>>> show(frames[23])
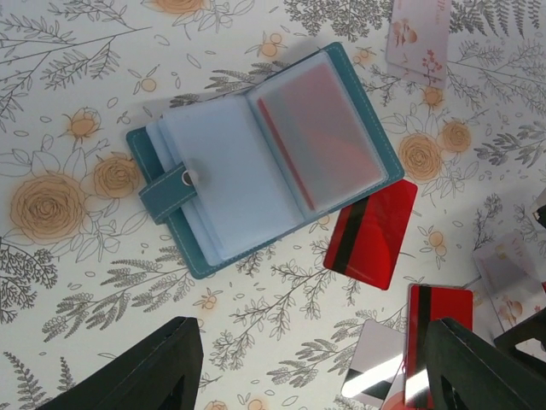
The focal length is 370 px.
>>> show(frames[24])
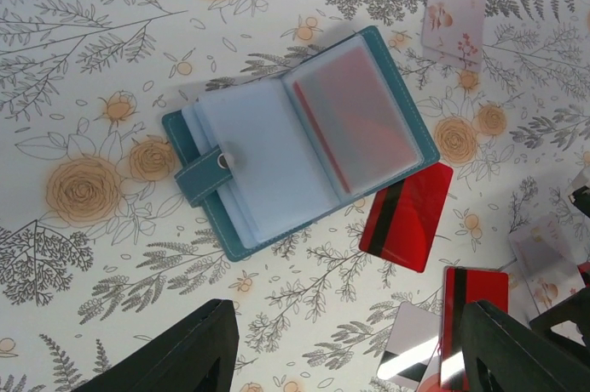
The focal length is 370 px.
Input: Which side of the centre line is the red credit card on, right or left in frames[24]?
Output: right
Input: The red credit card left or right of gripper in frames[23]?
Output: right
